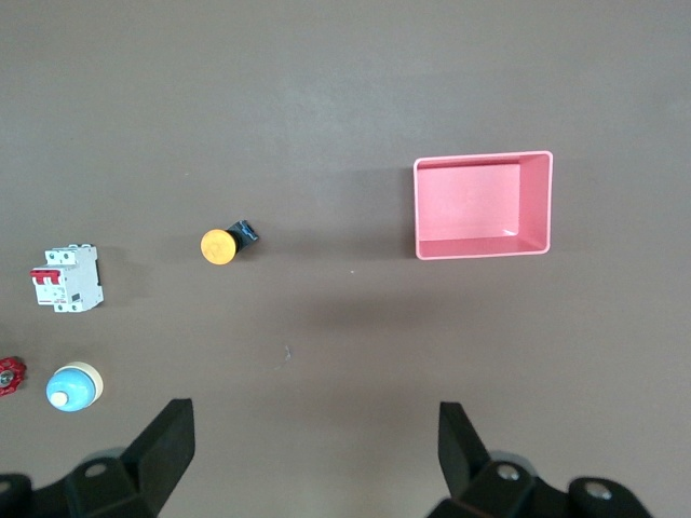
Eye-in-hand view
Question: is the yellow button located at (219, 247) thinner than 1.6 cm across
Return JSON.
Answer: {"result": false}

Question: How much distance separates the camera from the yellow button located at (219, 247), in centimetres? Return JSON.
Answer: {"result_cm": 44.9}

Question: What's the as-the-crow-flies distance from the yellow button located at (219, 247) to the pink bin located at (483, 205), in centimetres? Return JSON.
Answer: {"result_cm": 31.3}

